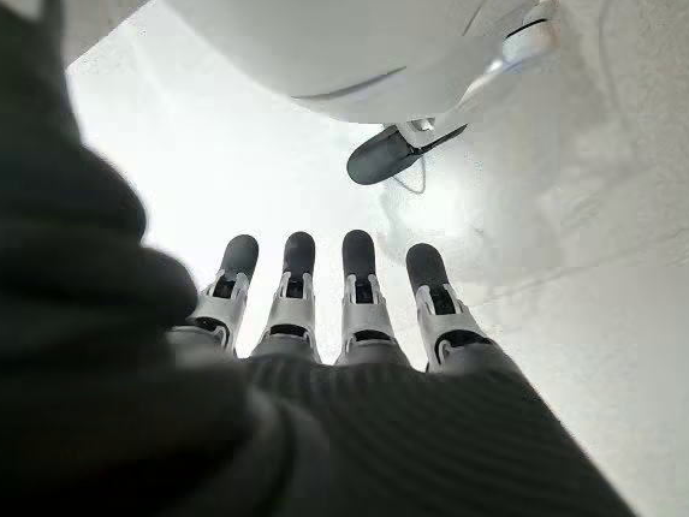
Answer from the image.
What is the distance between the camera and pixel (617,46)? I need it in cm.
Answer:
about 38.8 centimetres
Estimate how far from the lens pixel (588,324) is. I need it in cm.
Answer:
about 42.1 centimetres
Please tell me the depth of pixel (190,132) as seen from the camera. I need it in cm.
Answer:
about 46.1 centimetres
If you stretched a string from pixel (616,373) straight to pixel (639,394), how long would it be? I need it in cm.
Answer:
about 3.2 centimetres
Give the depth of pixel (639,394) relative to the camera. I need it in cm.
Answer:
about 42.2 centimetres
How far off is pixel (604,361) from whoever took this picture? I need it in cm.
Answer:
about 42.2 centimetres
